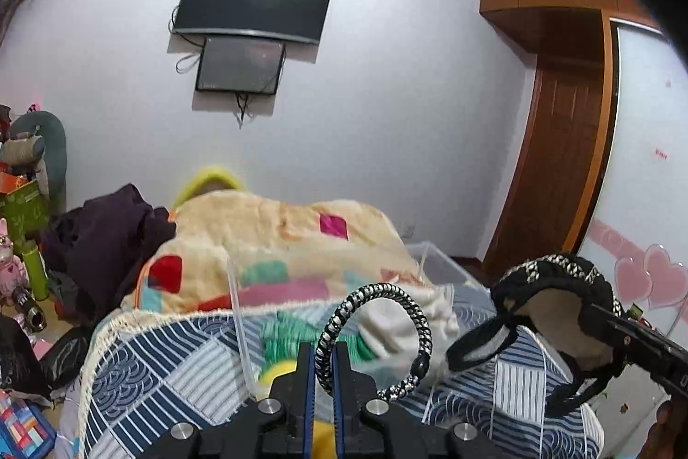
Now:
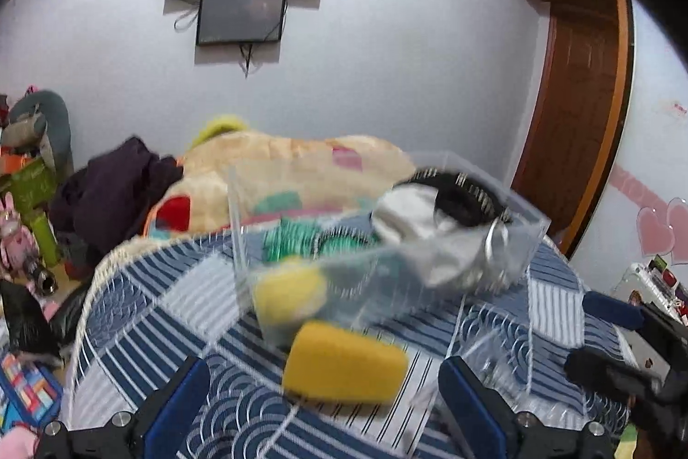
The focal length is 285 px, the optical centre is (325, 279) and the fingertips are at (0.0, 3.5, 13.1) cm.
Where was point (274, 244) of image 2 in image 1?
[271, 339]
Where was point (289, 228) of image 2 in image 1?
[285, 324]
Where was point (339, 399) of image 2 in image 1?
out of view
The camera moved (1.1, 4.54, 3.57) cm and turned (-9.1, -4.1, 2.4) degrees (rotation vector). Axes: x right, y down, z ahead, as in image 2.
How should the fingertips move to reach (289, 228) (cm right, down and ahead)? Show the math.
Match in image 1: (285, 324)
Lens distortion: small
Corrected for the turn = (285, 324) rotated by (9.1, 4.1, -2.4) degrees = (307, 279)
Disparity in y = 279 - 228 = 51 px
Pixels from centre = 279 - 279 = 0 px
Depth = (focal length * move down - pixels from centre * move ahead) / disparity = (285 * 4.54 - 0 * 3.57) / 51 = (1293.9 - 0) / 51 = 1293.9 / 51 = 25.4 cm
Right of the camera = (x - centre x) * depth / focal length = (289 - 325) * 25.4 / 285 = -3.2 cm
Down from the camera = (y - centre y) * depth / focal length = (228 - 279) * 25.4 / 285 = -4.5 cm
Offset = (right, down, depth) - fingertips = (-3.2, -4.5, 25.4) - (0.0, 3.5, 13.1) = (-3.2, -8.0, 12.3) cm
Is that point where the fingertips would close? no
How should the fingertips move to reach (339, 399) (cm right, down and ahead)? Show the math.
Match in image 1: out of view, so can't triangulate
Estimated depth: about 14.9 cm
Right of the camera: about 0.8 cm
Down from the camera: about 6.7 cm
Offset = (right, down, depth) - fingertips = (0.8, 6.7, 14.9) - (0.0, 3.5, 13.1) = (0.8, 3.2, 1.8) cm
Is that point where the fingertips would close? no
